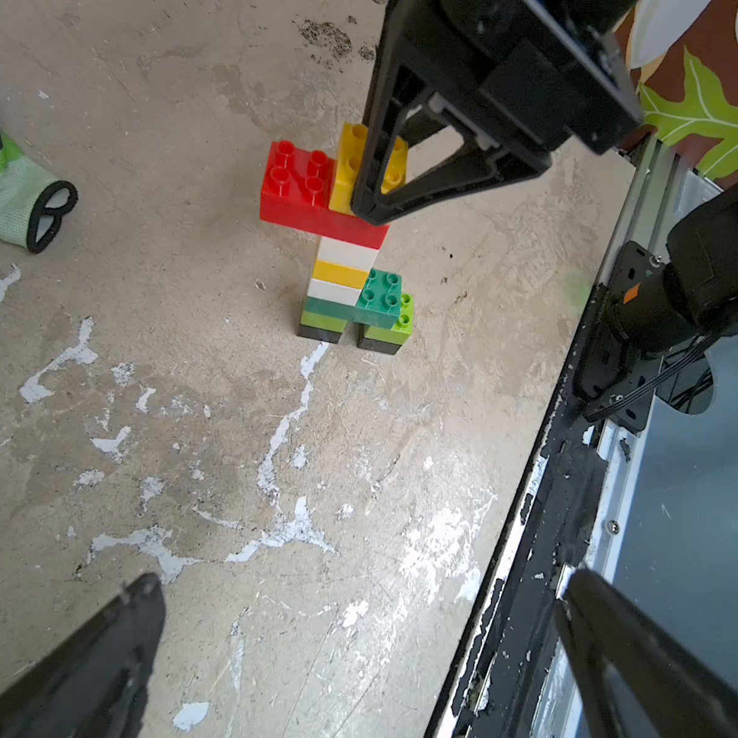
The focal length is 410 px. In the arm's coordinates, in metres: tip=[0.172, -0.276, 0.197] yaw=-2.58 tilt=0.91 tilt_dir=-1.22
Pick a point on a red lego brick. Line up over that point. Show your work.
Red lego brick: pixel (301, 173)
Spot straight below the gripper: (293, 570)
Offset right in the image ≈ -0.022 m
Offset up in the image ≈ 0.168 m
Image right, in the arm's axes = (cos(yaw), sin(yaw)) = (cos(-2.58), sin(-2.58)) = (-0.846, -0.533)
Image up, in the arm's axes = (-sin(yaw), cos(yaw)) = (0.533, -0.846)
Move = offset right · image right + offset up · image up = -0.022 · (-0.846, -0.533) + 0.168 · (0.533, -0.846) = (0.108, -0.130) m
New position = tip + move = (0.172, -0.276) + (0.108, -0.130) = (0.280, -0.406) m
Distance to move = √(0.108² + (-0.130)²) = 0.169 m
Lined up before the move (within 0.02 m)? 0.169 ≥ 0.02, so no
